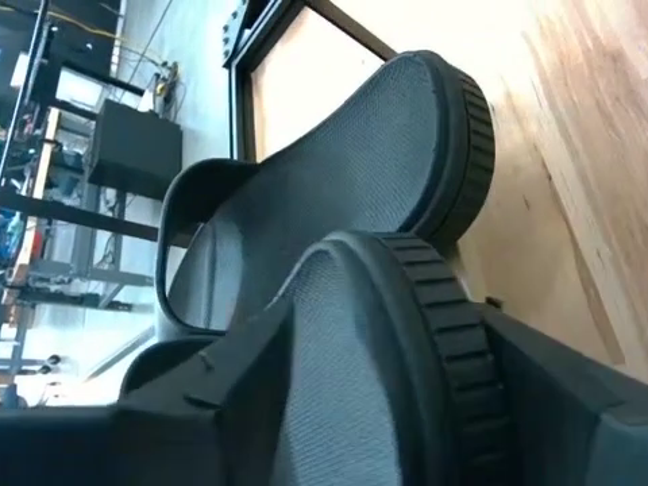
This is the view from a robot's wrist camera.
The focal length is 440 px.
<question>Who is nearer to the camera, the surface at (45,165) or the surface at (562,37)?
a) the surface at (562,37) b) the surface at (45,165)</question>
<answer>a) the surface at (562,37)</answer>
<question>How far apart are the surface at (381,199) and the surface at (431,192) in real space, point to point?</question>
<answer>23 millimetres.</answer>
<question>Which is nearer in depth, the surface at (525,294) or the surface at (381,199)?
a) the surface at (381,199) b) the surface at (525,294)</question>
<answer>a) the surface at (381,199)</answer>
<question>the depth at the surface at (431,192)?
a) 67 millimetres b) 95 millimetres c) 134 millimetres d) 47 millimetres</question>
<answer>c) 134 millimetres</answer>
